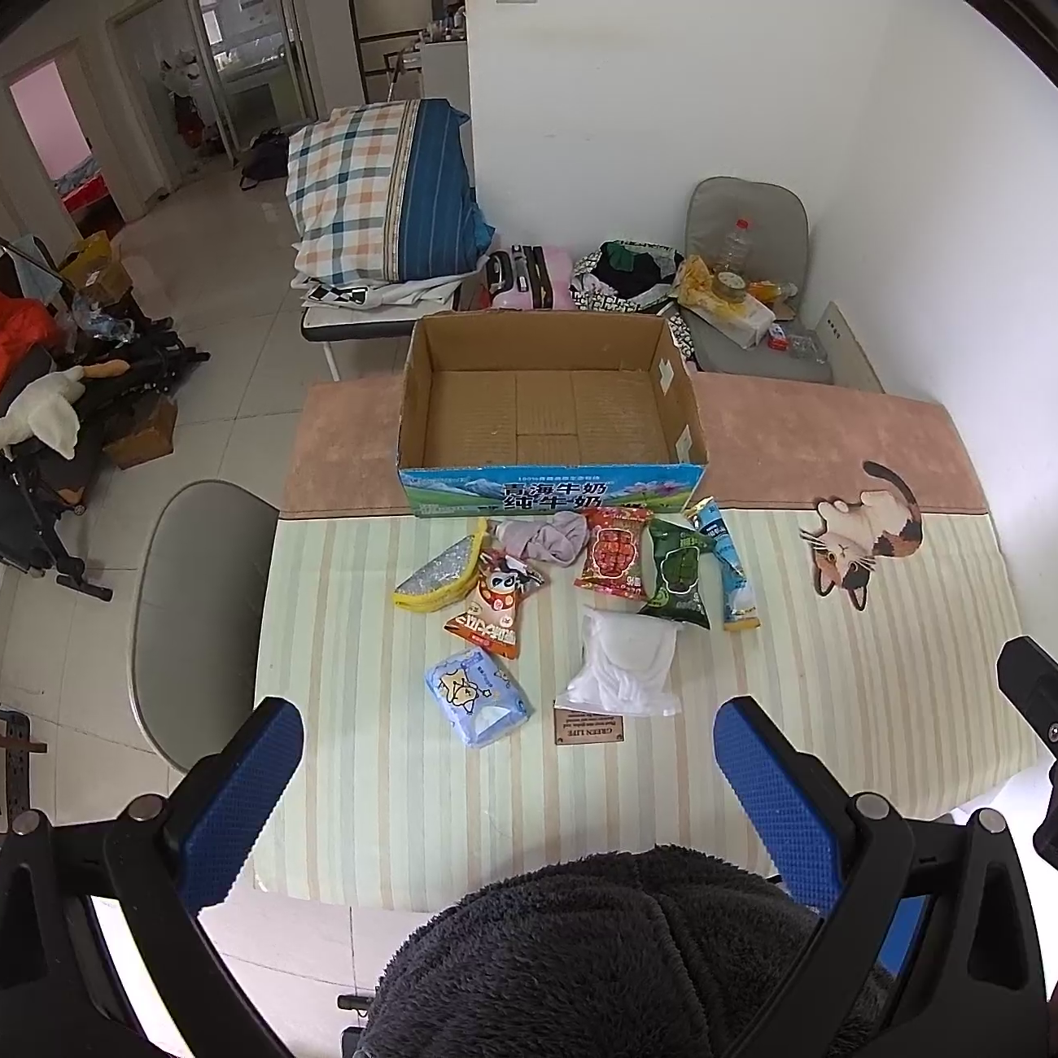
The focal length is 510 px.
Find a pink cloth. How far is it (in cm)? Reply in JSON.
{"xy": [553, 538], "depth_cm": 54.1}
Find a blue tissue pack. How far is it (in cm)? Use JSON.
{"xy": [478, 697], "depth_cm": 49.0}
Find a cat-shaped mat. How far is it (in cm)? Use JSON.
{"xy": [867, 530], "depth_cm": 58.3}
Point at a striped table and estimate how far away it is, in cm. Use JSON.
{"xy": [374, 782], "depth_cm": 47.3}
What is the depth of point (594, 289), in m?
1.149
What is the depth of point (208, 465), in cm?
152.5
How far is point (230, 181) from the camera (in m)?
2.629
